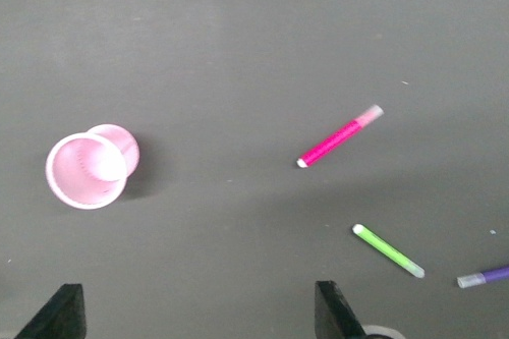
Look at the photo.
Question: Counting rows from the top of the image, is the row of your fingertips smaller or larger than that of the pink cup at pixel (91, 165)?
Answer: larger

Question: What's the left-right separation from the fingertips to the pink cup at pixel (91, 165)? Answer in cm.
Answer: 18 to the left

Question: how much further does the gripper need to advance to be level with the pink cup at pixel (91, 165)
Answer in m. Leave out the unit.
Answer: 0.38

